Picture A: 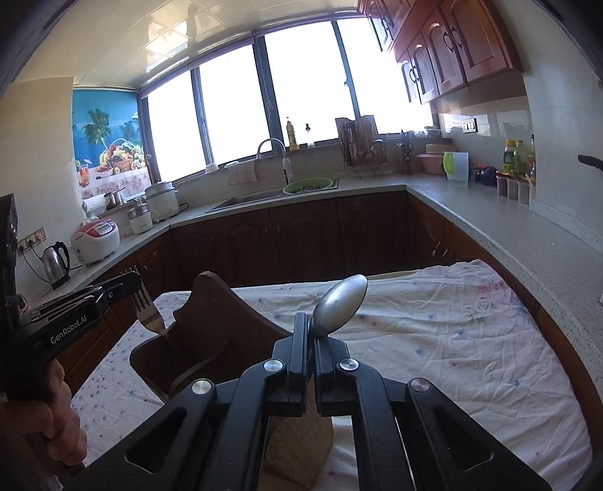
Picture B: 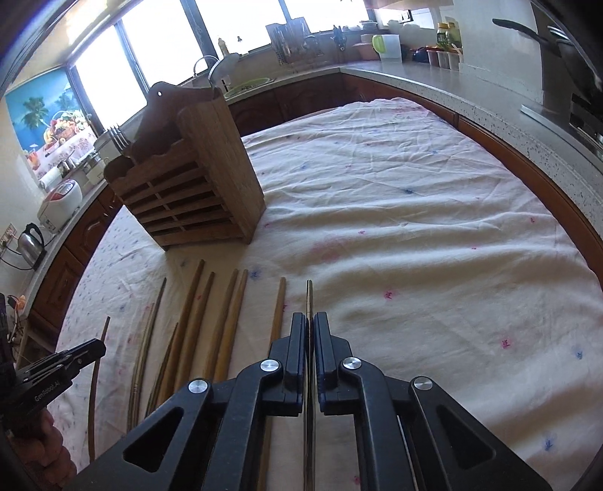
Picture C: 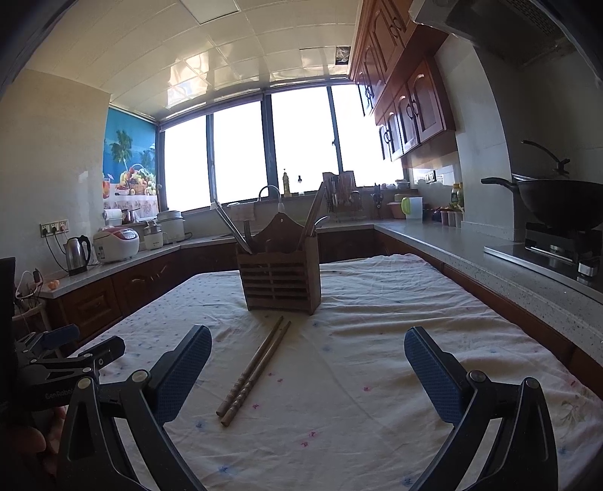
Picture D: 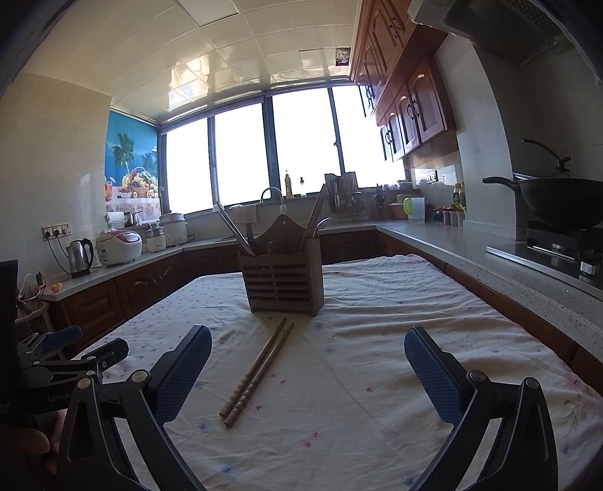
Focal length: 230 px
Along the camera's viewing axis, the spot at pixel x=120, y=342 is 144 mm out.
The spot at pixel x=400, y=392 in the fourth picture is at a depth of 196 mm.
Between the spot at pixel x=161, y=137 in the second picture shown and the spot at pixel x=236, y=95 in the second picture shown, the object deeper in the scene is the spot at pixel x=236, y=95 in the second picture shown.
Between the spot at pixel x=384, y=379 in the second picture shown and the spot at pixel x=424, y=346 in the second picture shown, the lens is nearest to the spot at pixel x=384, y=379 in the second picture shown.
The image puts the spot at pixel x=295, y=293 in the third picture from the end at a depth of 171 mm.
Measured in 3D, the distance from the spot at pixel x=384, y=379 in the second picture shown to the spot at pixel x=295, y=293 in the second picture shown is 113 mm.
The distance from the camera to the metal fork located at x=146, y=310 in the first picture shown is 165 mm.
